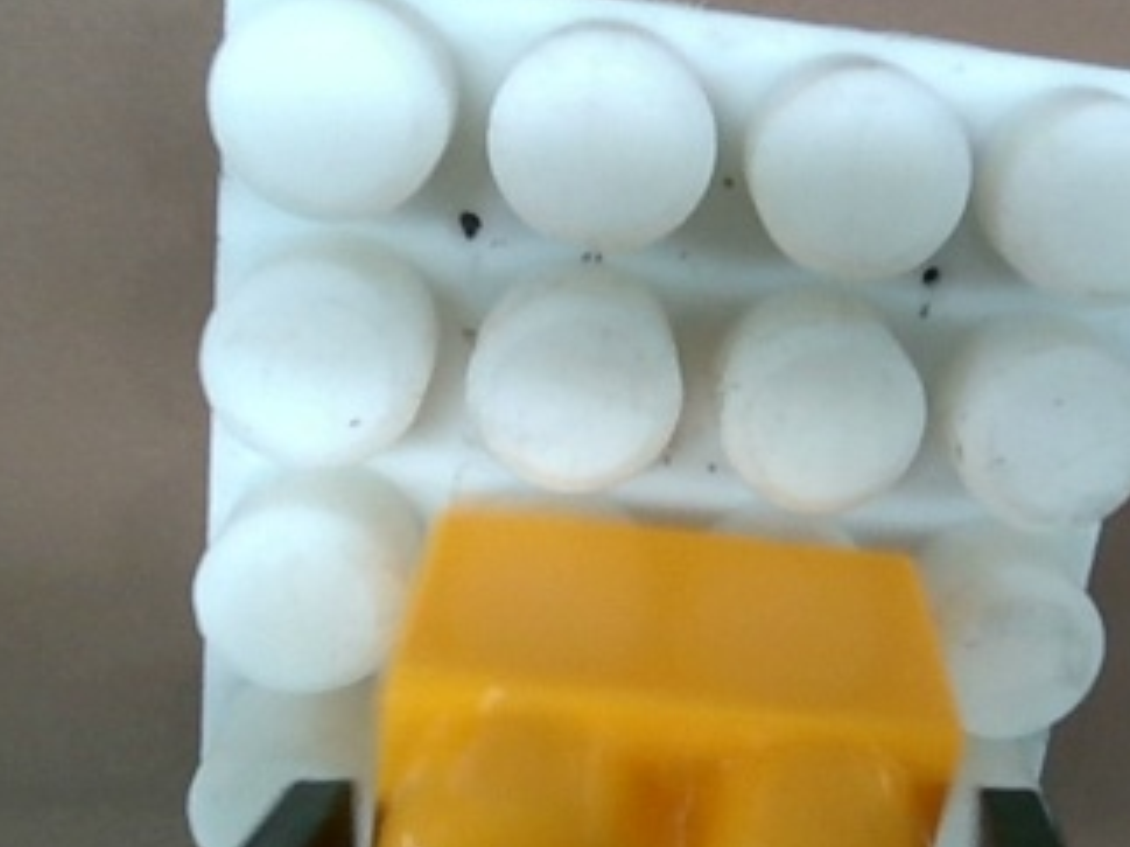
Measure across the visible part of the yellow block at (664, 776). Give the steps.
Actual span ≈ 6.2 cm
Endpoints: (375, 754), (947, 799)
Span in pixels = √((947 - 375)² + (799 - 754)²) = 574 px
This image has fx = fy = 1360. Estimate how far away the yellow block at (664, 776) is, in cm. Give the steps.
Depth = focal length · actual span / span in pixels = 1360 · 6.2 / 574 = 14.7 cm
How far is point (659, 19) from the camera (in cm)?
17.4
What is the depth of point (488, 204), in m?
0.175
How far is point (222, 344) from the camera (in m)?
0.162
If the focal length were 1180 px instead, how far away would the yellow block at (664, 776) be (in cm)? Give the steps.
Depth = focal length · actual span / span in pixels = 1180 · 6.2 / 574 = 12.7 cm
